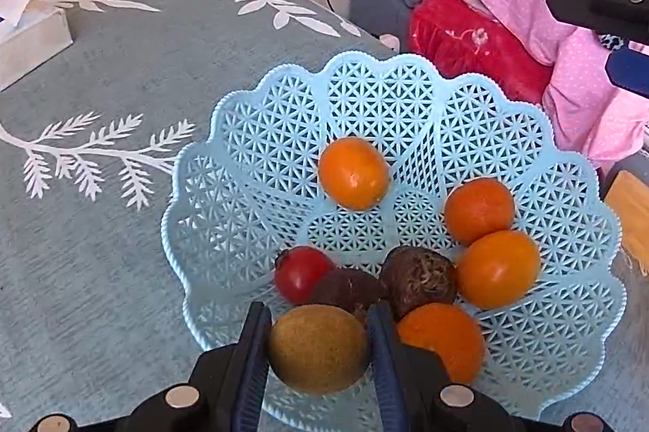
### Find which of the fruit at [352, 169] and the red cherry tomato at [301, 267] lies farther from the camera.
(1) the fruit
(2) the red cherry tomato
1

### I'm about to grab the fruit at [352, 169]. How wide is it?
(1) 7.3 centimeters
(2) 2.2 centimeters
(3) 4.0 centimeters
3

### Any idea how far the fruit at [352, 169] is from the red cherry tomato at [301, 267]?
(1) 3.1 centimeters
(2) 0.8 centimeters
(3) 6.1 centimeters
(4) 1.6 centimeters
3

